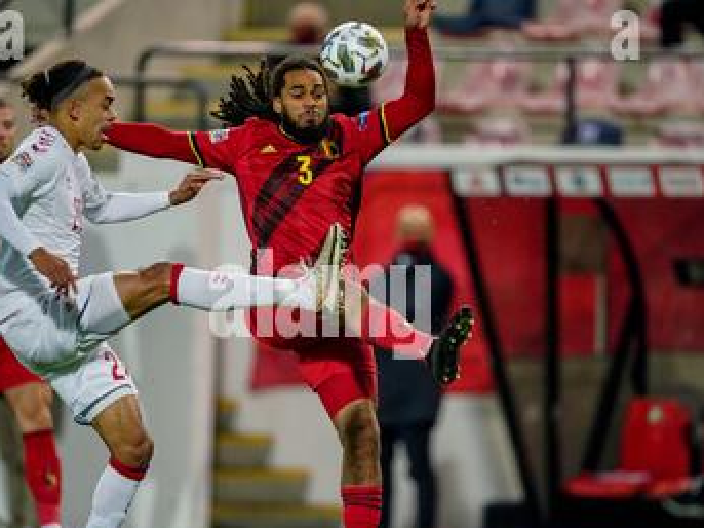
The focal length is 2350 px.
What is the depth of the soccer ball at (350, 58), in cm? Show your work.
Endpoints: (320, 54), (389, 54)
True size ≈ 29.0 cm
Apparent size = 389 - 320 = 69 px
Depth = focal length · true size / apparent size = 2350 · 29.0 / 69 = 987.7 cm
